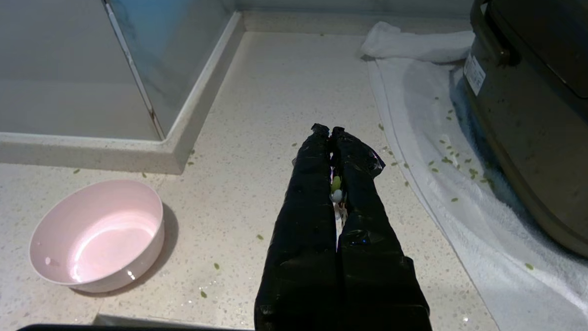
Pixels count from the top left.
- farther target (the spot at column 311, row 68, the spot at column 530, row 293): The spot at column 311, row 68.
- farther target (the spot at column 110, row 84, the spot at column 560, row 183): The spot at column 110, row 84.
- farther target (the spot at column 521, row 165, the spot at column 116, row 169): The spot at column 116, row 169.
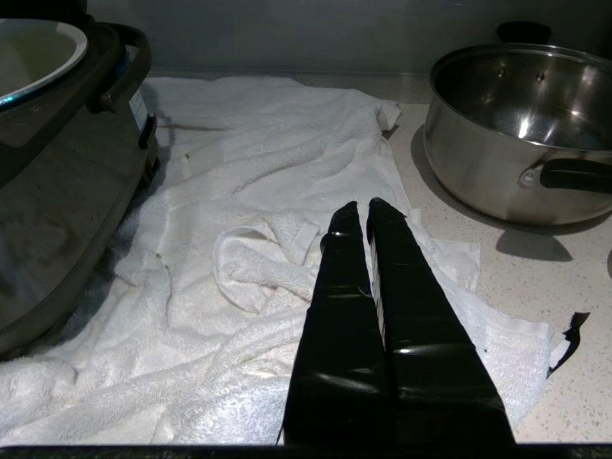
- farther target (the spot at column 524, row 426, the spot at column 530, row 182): The spot at column 530, row 182.
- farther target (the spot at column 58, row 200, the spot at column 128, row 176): The spot at column 128, row 176.
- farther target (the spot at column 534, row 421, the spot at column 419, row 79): The spot at column 419, row 79.
